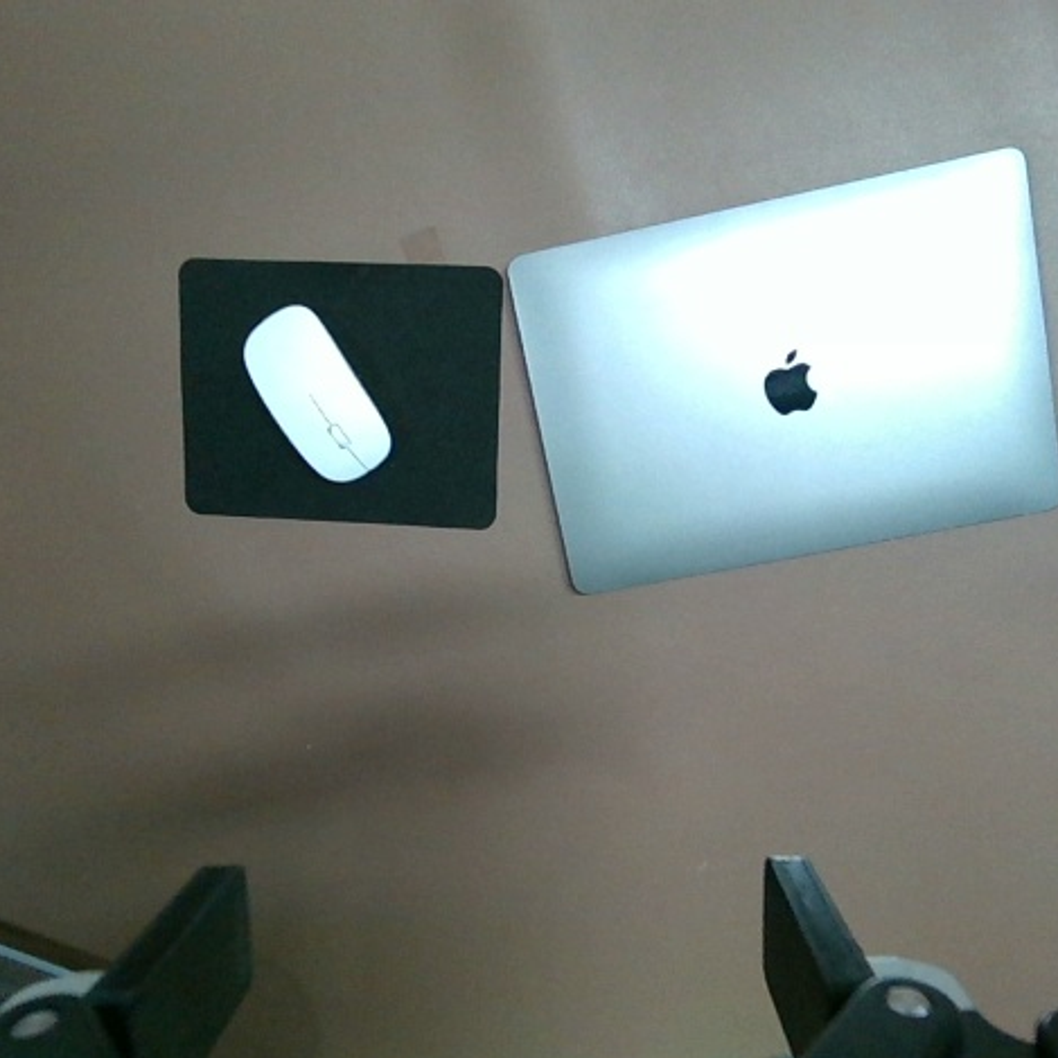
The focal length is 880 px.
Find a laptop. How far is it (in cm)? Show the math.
Location: (808, 373)
Edges: (541, 426), (1043, 326)
Span in the image = sqrt((1043 - 541)^2 + (426 - 326)^2) = 512 px
Real span: about 30.2 cm
Depth = focal length * real span / span in the image = 880 * 30.2 / 512 = 51.9 cm
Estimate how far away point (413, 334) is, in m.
0.542
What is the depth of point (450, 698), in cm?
58.3
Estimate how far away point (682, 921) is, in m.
0.598
